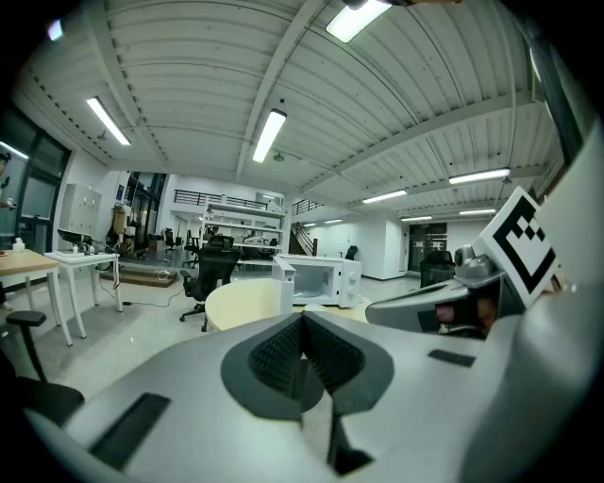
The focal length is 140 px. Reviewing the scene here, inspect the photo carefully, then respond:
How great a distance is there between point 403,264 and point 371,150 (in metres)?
5.154

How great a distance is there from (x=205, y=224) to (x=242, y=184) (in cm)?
142.9

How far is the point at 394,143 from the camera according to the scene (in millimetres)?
1756

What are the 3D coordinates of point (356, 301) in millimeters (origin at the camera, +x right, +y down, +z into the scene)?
(300, 328, 720)

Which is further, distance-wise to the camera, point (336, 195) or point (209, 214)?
point (336, 195)

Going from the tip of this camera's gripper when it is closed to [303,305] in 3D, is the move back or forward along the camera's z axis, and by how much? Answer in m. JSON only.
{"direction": "forward", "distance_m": 0.629}

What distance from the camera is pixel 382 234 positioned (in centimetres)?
492.2

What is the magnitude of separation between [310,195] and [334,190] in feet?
2.475

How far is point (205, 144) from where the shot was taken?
7.135ft

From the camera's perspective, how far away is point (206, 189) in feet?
14.754

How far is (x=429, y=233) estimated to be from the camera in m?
4.684

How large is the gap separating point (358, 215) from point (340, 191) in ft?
6.009

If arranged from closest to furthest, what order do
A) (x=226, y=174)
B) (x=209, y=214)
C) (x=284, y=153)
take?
1. (x=284, y=153)
2. (x=209, y=214)
3. (x=226, y=174)

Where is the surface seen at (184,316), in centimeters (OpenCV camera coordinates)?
(-157.1, 101.0, 146.8)

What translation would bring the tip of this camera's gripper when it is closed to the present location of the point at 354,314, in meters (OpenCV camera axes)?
(0.259, 0.315, 0.540)

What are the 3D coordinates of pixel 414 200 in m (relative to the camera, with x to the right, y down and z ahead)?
(3.799, -1.385, 3.953)

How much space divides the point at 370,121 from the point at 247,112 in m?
1.772

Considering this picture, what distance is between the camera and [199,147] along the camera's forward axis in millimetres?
2229

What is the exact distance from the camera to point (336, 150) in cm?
241.8

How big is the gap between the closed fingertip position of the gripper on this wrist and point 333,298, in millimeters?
701

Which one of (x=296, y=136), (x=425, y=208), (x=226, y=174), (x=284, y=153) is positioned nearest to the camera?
(x=296, y=136)

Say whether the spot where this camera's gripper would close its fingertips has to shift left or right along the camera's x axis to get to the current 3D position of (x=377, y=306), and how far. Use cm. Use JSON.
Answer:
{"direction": "right", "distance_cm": 6.8}

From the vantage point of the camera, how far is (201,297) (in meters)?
1.355

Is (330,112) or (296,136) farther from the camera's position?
(296,136)

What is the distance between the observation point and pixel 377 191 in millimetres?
3896

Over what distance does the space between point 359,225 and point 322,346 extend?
6.001 m

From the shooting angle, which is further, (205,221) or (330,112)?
(205,221)
